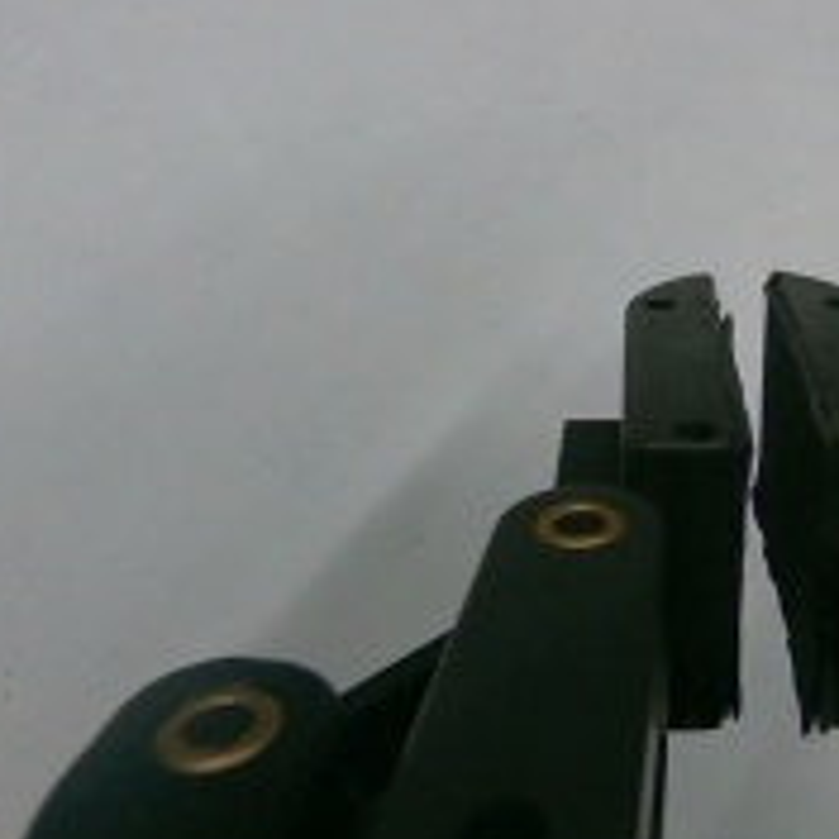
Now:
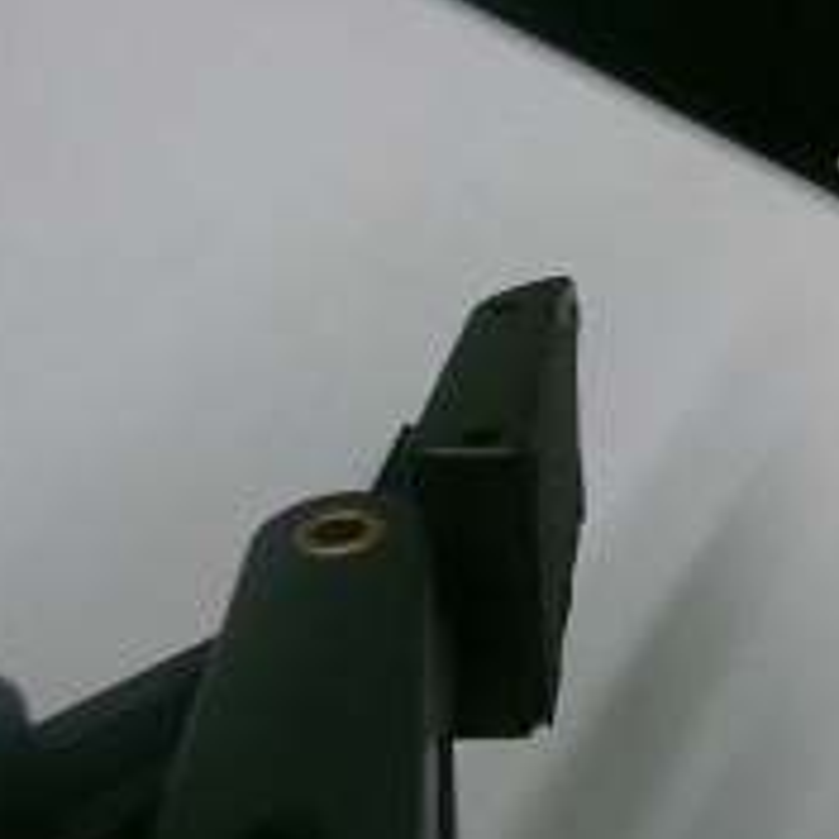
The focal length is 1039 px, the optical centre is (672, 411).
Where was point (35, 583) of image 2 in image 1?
[37, 622]
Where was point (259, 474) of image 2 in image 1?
[293, 511]
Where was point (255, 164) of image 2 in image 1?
[299, 150]
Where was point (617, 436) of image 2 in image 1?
hidden
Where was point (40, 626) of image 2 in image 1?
[41, 672]
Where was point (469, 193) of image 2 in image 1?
[533, 205]
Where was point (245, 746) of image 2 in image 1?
on the gripper
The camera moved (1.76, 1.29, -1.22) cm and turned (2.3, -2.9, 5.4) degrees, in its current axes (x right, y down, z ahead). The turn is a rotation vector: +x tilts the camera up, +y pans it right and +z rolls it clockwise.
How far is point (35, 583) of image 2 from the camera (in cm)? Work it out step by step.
Match in image 1: (37, 622)
Lens distortion: small
With the camera's turn undone = (37, 622) rotated by (-2.3, 2.9, -5.4) degrees = (125, 715)
Disparity in y = 715 - 583 = 132 px
Pixels from centre = 715 - 411 = 304 px
Depth = (focal length · move down - pixels from centre · move ahead) / disparity = (1039 · 1.29 - 304 · (-1.22)) / 132 = (1340.31 - (-370.88)) / 132 = 1711.19 / 132 = 13.0 cm
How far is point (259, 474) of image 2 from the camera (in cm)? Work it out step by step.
Match in image 1: (293, 511)
Lens distortion: small
With the camera's turn undone = (293, 511) rotated by (-2.3, 2.9, -5.4) degrees = (362, 584)
Disparity in y = 584 - 474 = 110 px
Pixels from centre = 584 - 411 = 173 px
Depth = (focal length · move down - pixels from centre · move ahead) / disparity = (1039 · 1.29 - 173 · (-1.22)) / 110 = (1340.31 - (-211.06)) / 110 = 1551.37 / 110 = 14.1 cm
